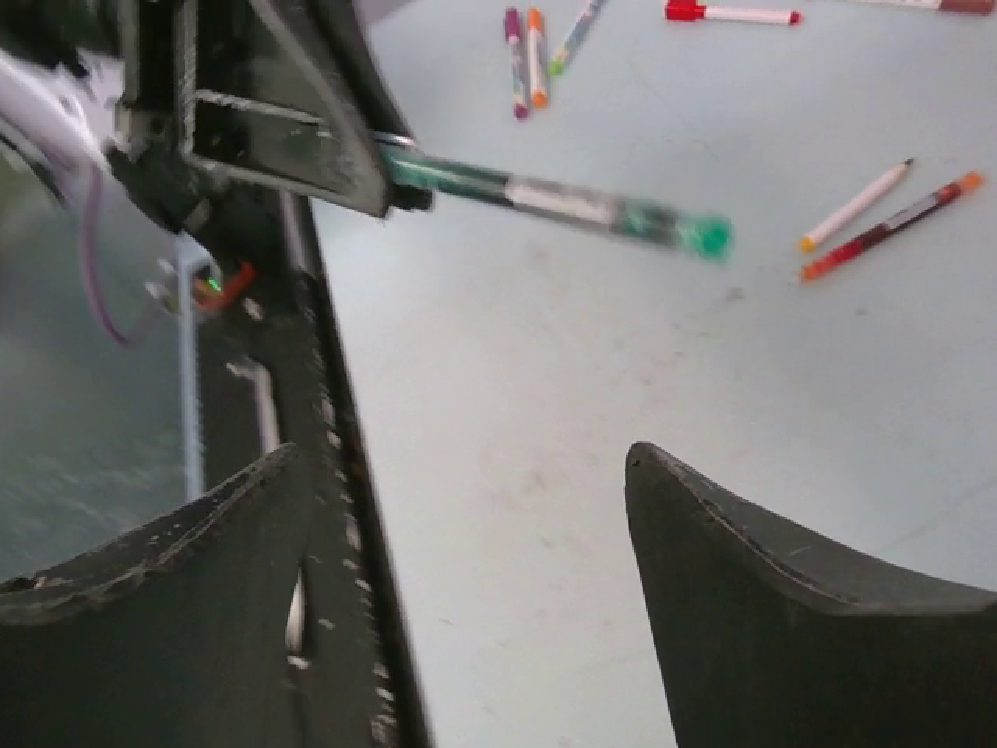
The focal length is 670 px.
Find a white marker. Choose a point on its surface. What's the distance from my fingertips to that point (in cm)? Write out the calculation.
Where the fingertips would meet: pixel (466, 455), depth ≈ 14.9 cm
White marker: pixel (888, 179), depth ≈ 41.2 cm
Forward = object depth − fingertip depth = 41.2 − 14.9 = 26.3 cm
Right of the fingertips ≈ 26.0 cm
Down from the fingertips ≈ -13.9 cm
Straight-line distance = √(forward² + right² + down²) = √(26.3² + 26.0² + (-13.9)²) = 39.5 cm
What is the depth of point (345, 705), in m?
0.397
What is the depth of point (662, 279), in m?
0.448
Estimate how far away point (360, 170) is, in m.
0.204
